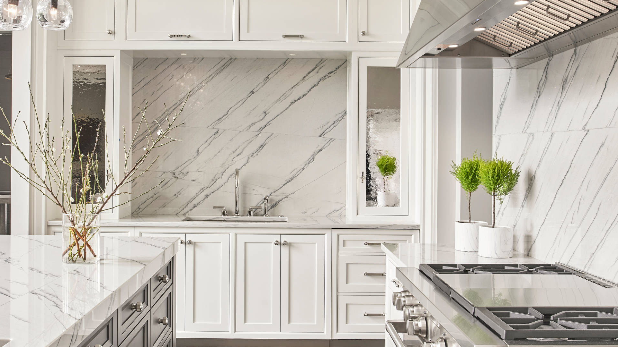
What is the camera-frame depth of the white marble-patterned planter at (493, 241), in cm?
255.5
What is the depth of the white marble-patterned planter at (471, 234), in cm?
274.0
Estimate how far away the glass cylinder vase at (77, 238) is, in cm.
219.7
